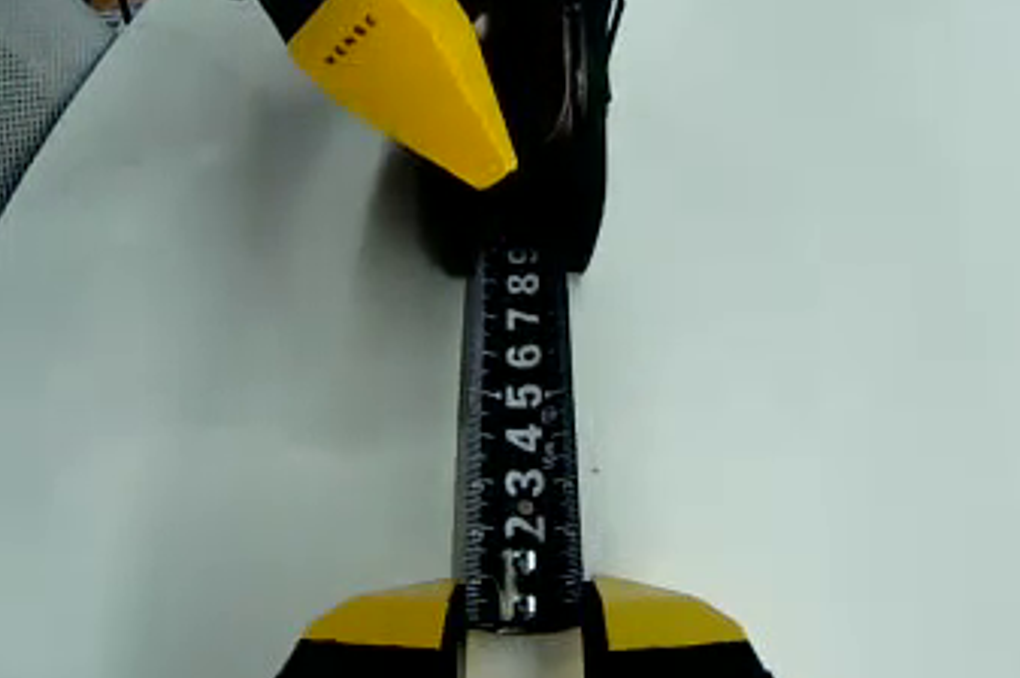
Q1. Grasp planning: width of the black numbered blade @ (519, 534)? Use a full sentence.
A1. Width-wise, the black numbered blade @ (519, 534) comes in at 2.3 cm.

